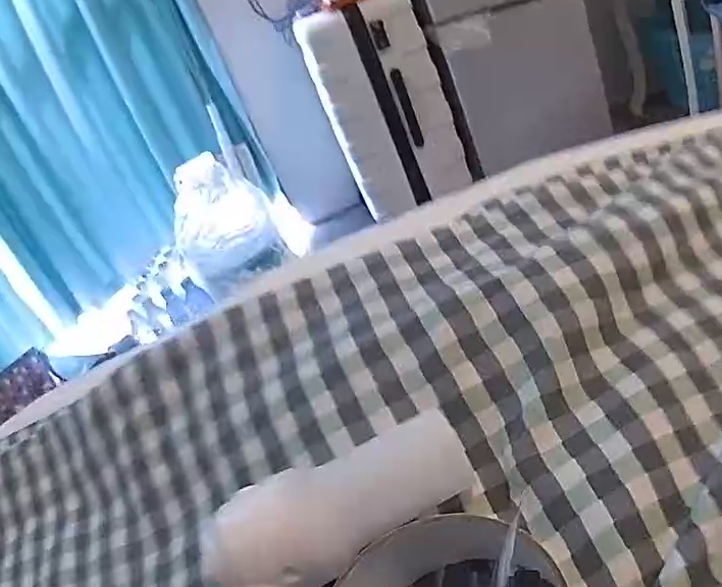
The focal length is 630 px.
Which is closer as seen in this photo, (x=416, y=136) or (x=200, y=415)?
(x=200, y=415)

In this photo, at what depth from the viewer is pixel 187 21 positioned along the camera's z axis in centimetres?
168.7

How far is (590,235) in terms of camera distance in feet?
0.883

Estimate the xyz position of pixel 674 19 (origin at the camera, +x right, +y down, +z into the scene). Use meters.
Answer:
(0.787, -0.789, 1.446)

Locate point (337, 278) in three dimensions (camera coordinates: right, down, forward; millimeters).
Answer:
(-12, -8, 316)

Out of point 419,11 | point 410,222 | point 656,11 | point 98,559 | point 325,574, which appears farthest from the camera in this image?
point 656,11

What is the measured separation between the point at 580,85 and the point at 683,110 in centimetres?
41.1

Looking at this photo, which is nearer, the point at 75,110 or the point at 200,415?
the point at 200,415

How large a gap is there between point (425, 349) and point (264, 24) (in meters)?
1.699

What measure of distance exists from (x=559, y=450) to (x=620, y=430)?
2.3 centimetres

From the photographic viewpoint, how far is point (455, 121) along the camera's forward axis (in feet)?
5.130

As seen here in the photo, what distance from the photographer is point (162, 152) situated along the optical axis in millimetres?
1897

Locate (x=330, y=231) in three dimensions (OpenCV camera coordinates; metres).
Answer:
(-0.092, -0.185, 1.877)

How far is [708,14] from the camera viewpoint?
1.342 metres

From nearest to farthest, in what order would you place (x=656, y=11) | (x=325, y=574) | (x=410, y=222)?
(x=325, y=574) < (x=410, y=222) < (x=656, y=11)

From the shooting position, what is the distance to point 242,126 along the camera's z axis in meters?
1.865

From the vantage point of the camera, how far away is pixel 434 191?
161.7cm

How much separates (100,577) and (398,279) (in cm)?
20.4

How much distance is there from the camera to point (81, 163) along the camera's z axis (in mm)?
1863

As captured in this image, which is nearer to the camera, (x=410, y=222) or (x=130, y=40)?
(x=410, y=222)

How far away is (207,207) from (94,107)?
0.722m

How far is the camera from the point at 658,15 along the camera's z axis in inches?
63.12

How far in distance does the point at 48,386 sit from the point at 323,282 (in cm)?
157.9
